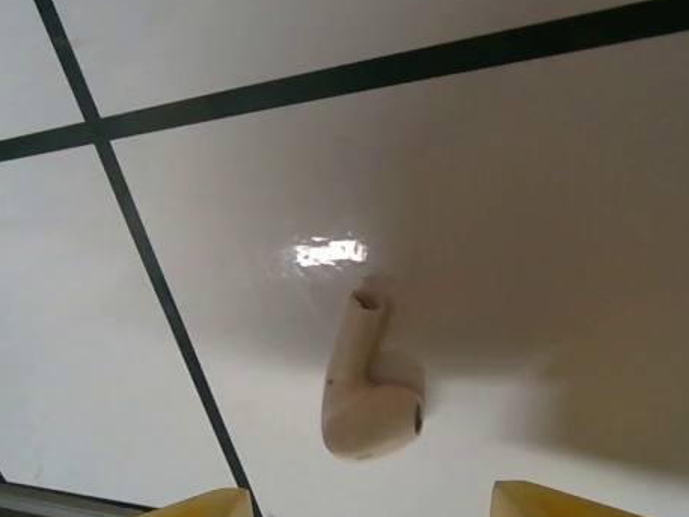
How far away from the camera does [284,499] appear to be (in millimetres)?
135

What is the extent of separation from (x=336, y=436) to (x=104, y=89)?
7.2 centimetres

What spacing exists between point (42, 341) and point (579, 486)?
124 millimetres

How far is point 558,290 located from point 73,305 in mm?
103

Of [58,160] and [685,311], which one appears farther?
[58,160]

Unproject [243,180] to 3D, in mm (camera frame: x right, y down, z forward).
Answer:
(-17, -13, 100)

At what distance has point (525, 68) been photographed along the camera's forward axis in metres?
0.076

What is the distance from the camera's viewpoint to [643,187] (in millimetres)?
76

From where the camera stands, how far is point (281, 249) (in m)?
0.103

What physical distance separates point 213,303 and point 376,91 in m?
0.054

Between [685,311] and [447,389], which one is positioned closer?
[685,311]

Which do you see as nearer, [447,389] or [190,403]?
[447,389]

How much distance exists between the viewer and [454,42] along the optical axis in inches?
3.06

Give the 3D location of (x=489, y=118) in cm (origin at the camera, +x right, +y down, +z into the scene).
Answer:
(1.9, -1.9, 8.0)

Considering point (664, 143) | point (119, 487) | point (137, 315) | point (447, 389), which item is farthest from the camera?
point (119, 487)

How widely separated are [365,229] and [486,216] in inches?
0.76

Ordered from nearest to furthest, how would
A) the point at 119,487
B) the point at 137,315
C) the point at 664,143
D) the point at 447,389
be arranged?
the point at 664,143
the point at 447,389
the point at 137,315
the point at 119,487

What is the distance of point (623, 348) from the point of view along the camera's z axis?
0.086 metres

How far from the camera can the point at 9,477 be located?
0.185 metres

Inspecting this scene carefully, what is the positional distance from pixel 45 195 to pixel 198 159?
0.040 meters

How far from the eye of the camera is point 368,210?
0.306 ft

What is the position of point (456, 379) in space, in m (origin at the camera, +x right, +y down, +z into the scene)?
(0.019, 0.021, 0.101)

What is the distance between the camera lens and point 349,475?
123 millimetres
